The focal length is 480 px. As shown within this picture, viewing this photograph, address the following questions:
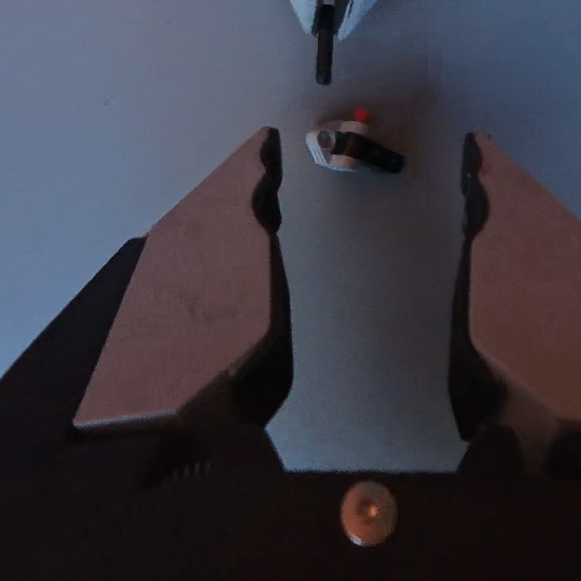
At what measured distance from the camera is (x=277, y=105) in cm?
16.0

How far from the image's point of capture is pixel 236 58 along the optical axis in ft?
0.513

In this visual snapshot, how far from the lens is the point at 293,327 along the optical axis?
0.174 metres

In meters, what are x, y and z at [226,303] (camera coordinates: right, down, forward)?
(-0.010, 0.001, 0.084)

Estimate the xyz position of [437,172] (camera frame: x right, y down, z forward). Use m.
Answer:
(0.055, -0.044, 0.168)

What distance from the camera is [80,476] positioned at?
6.8 cm

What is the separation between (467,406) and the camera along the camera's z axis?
0.260 feet

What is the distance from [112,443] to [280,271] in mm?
34

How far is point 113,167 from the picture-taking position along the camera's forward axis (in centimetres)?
16.1

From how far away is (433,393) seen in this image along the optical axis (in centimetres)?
18.2

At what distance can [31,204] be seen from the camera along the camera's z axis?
16.1cm

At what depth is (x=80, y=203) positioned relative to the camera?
162 millimetres

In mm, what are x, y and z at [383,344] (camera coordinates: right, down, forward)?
(35, 18, 177)
